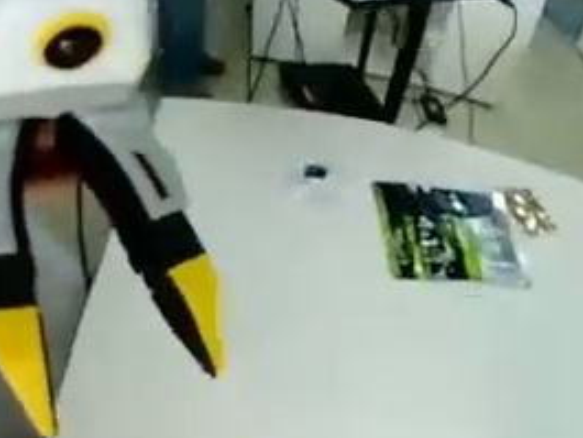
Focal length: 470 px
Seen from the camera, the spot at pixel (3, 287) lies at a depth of 13.3 centimeters.
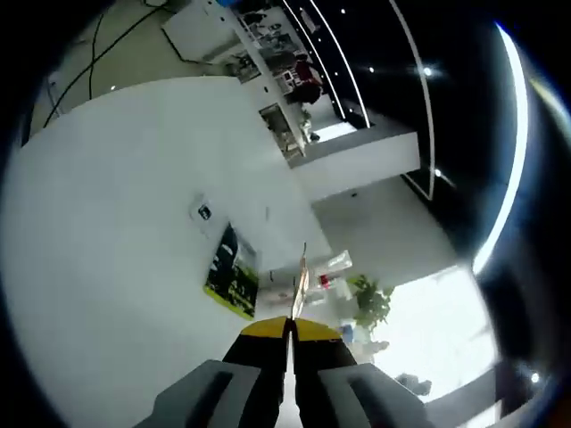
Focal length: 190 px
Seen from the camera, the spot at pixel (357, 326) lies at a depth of 103.0 centimeters.
